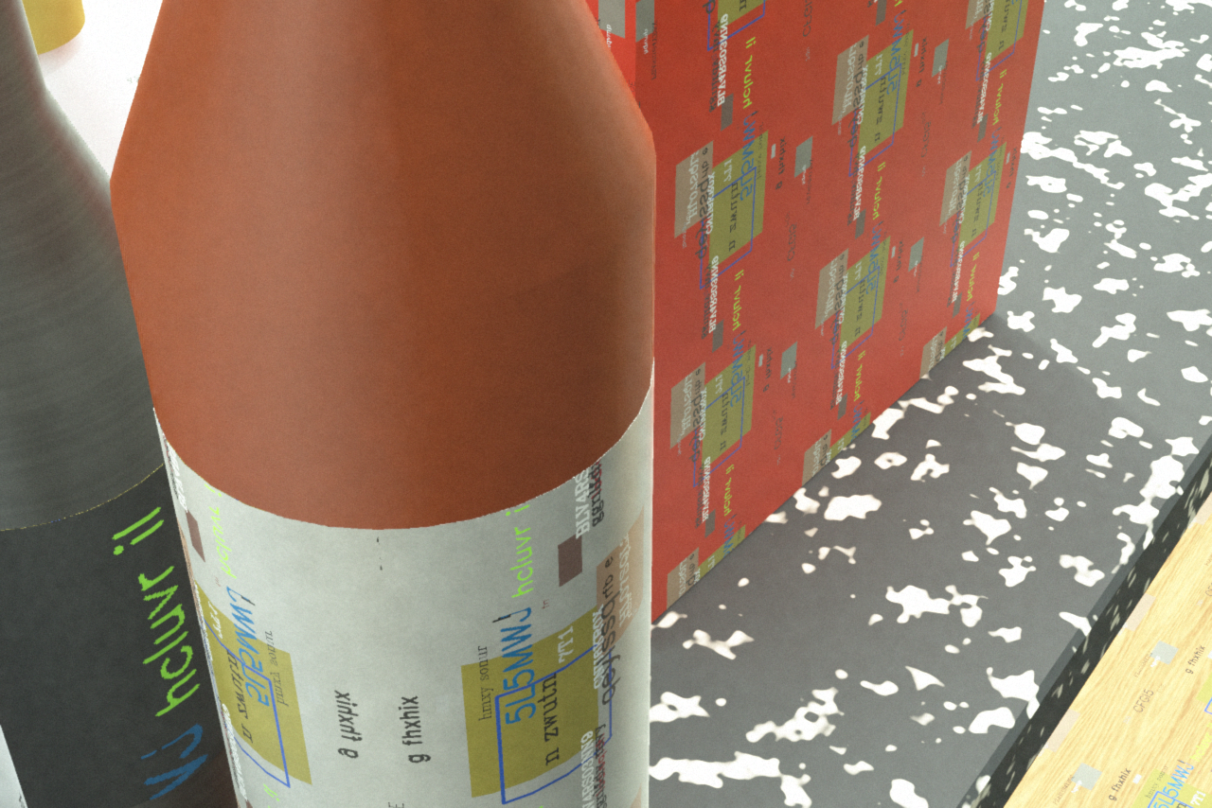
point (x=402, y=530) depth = 25.1 centimetres.
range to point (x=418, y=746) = 28.0 centimetres.
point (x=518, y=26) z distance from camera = 22.7 centimetres.
